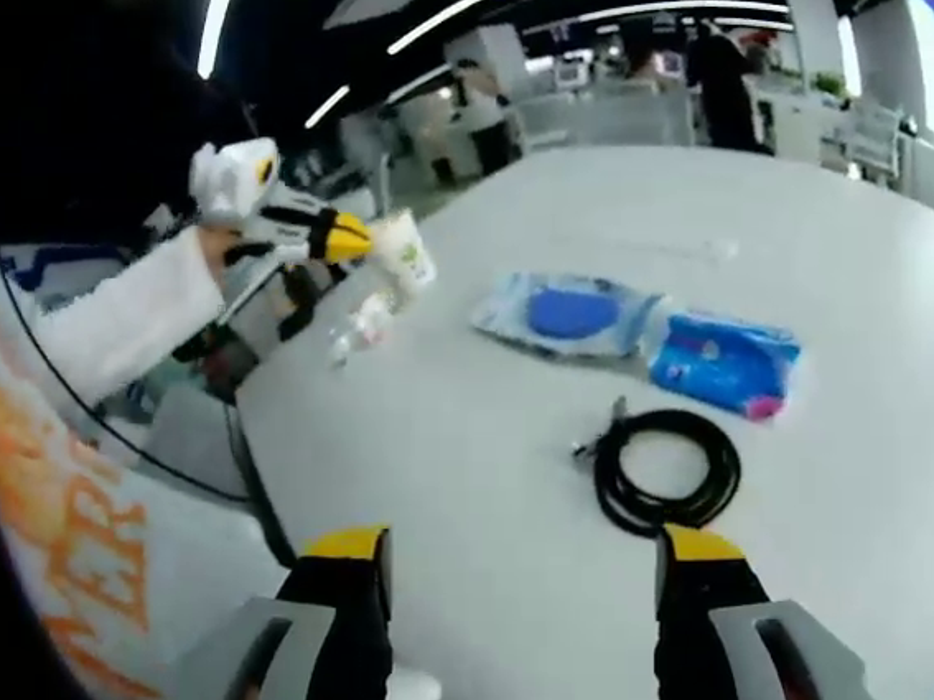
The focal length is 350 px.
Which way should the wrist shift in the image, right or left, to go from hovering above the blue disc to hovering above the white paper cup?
left
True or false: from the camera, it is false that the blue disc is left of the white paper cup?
true
